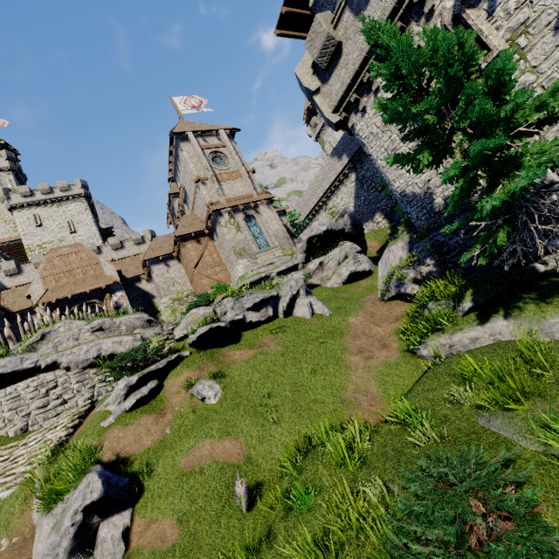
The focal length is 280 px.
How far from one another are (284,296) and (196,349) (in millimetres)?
5256

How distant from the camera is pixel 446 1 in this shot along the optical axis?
9.83 metres

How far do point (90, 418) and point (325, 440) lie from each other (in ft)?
28.8

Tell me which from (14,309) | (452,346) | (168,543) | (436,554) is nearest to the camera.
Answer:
(436,554)

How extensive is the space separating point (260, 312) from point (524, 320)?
10427 mm

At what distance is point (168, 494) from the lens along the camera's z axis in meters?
7.36

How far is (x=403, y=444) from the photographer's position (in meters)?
6.55

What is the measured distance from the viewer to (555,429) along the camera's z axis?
4.25 metres

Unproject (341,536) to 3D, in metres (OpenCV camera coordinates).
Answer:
(1.11, 4.58, 4.98)

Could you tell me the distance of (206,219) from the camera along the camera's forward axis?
89.7ft

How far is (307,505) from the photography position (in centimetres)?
623

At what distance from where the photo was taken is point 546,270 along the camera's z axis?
9.01m

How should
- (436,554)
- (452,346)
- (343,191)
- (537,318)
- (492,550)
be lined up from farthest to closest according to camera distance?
(343,191) > (452,346) > (537,318) > (436,554) > (492,550)

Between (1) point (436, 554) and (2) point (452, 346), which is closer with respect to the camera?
(1) point (436, 554)

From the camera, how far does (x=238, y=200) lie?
2661cm

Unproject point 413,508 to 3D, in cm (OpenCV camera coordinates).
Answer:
(189, 324, 395)

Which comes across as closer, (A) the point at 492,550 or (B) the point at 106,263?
(A) the point at 492,550

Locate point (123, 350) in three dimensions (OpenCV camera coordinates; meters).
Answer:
(-9.13, 4.17, 16.36)

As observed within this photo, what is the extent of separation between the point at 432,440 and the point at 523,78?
36.8 ft

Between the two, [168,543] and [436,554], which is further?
[168,543]

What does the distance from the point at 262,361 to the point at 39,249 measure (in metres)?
47.4

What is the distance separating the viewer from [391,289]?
46.9 feet

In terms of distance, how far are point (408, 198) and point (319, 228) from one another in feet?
31.0
